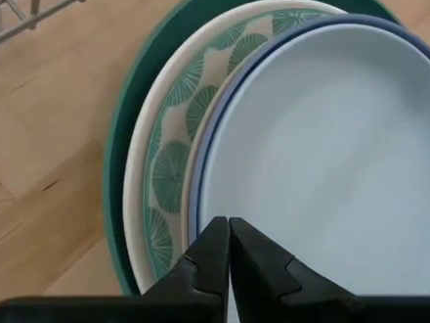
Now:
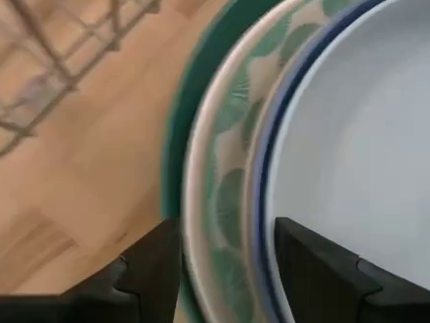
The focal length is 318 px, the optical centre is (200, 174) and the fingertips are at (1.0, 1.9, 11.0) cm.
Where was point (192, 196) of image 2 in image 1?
[136, 157]
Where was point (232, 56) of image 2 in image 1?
[192, 41]
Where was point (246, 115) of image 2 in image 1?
[194, 97]
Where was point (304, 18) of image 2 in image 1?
[256, 28]
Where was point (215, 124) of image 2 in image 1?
[167, 96]
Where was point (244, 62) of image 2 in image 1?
[202, 49]
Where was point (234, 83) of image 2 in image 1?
[190, 65]
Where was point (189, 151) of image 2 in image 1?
[139, 115]
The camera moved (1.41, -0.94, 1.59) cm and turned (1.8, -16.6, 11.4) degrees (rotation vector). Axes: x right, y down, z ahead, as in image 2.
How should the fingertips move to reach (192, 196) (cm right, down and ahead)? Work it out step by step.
Same point in image 1: (136, 157)
Lens distortion: small
With the camera's turn undone = (136, 157) rotated by (-1.8, 16.6, -11.4) degrees = (227, 171)
Parallax in x = 227 − 192 = 35 px
Pixels from centre = 227 − 200 = 27 px
Depth = (focal length × move right − pixels from centre × move ahead) / parallax = (318 × 1.41 − 27 × 1.59) / 35 = (448.38 − 42.93) / 35 = 405.45 / 35 = 11.6 cm
Right of the camera = (x − centre x) × depth / focal length = (192 − 200) × 11.6 / 318 = -0.3 cm
Down from the camera = (y − centre y) × depth / focal length = (196 − 174) × 11.6 / 318 = 0.8 cm
From the fingertips = (right, down, depth) − fingertips = (-0.3, 0.8, 11.6) − (1.0, 1.9, 11.0) = (-1.3, -1.1, 0.6) cm
Between the fingers? maybe
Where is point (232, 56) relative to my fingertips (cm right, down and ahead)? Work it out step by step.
Same point in image 1: (192, 41)
Lens distortion: small
With the camera's turn undone = (192, 41) rotated by (-1.8, 16.6, -11.4) degrees = (259, 45)
Parallax in x = 259 − 232 = 27 px
Pixels from centre = 259 − 200 = 59 px
Depth = (focal length × move right − pixels from centre × move ahead) / parallax = (318 × 1.41 − 59 × 1.59) / 27 = (448.38 − 93.81) / 27 = 354.57 / 27 = 13.1 cm
Right of the camera = (x − centre x) × depth / focal length = (232 − 200) × 13.1 / 318 = 1.3 cm
Down from the camera = (y − centre y) × depth / focal length = (56 − 174) × 13.1 / 318 = -4.9 cm
From the fingertips = (right, down, depth) − fingertips = (1.3, -4.9, 13.1) − (1.0, 1.9, 11.0) = (0.3, -6.8, 2.1) cm
Between the fingers? no
